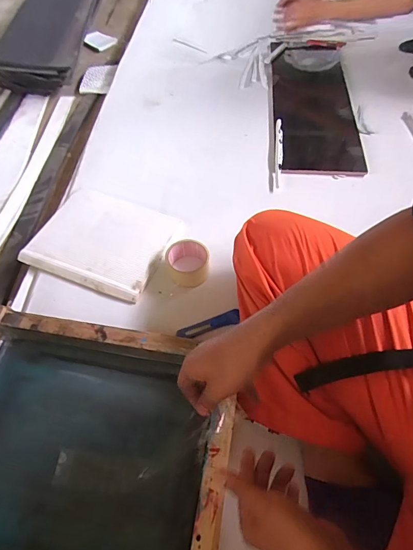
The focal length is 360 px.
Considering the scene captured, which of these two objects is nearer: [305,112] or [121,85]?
[121,85]

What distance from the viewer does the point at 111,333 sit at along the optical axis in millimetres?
618

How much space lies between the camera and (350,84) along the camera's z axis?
101.0 centimetres

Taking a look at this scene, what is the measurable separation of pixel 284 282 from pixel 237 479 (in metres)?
0.261

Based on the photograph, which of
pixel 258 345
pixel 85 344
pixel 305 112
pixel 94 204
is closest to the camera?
pixel 258 345

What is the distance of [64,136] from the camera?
108.1 centimetres

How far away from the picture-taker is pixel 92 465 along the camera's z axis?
1.752ft

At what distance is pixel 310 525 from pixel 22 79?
1313 millimetres

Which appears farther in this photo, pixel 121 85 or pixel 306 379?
pixel 121 85

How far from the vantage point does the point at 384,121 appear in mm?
954

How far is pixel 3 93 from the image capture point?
1.122 meters

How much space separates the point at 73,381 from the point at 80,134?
0.817 metres

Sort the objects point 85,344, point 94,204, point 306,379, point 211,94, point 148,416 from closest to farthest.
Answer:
point 306,379 < point 148,416 < point 85,344 < point 94,204 < point 211,94

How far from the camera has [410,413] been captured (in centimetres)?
42.7

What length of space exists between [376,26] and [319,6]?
287mm

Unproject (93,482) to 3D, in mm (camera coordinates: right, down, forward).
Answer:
(-164, 301, 520)

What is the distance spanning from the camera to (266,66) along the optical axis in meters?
1.097

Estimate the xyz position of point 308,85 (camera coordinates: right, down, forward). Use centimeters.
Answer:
(36.4, -67.3, 127.1)

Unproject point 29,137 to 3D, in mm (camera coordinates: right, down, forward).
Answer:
(-548, -424, 1091)

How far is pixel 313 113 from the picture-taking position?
1.274 metres

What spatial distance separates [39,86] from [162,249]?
31.45 inches

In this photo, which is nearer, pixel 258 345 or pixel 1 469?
pixel 258 345

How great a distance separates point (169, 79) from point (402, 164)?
70.0 centimetres
